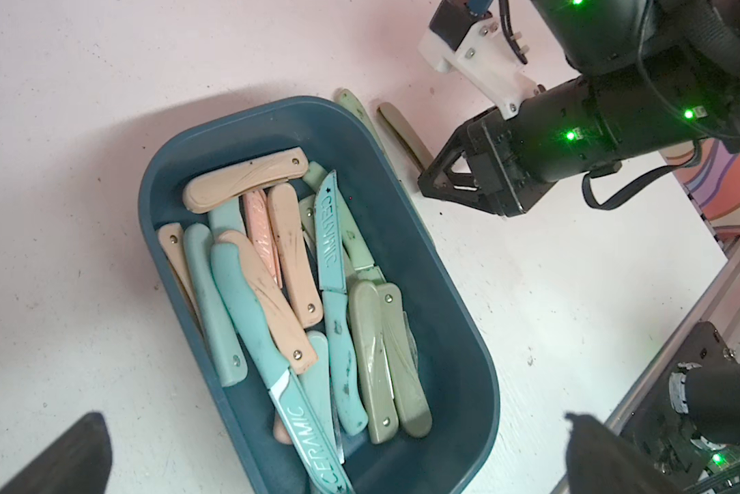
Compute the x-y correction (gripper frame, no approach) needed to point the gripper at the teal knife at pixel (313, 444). 10 mm left; 169 mm down
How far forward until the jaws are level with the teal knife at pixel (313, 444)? around 116 mm
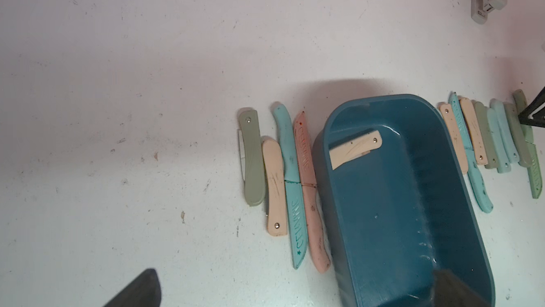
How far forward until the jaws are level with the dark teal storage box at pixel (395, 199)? around 207 mm
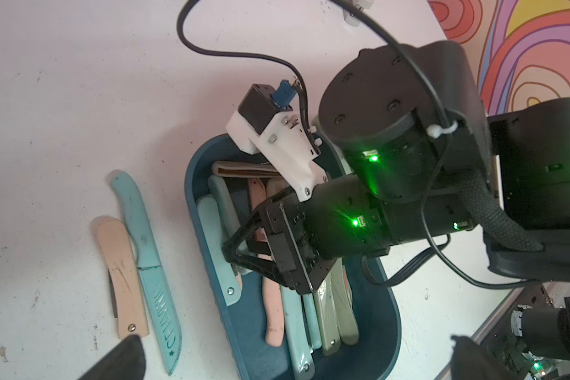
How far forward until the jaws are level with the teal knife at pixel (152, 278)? around 138 mm
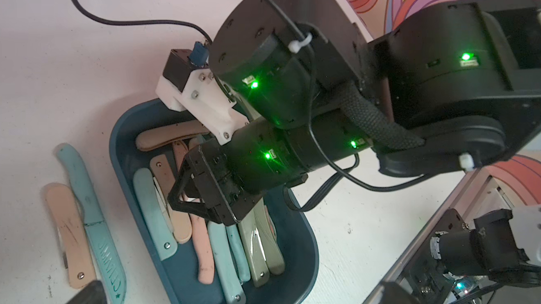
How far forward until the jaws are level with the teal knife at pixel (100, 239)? around 137 mm
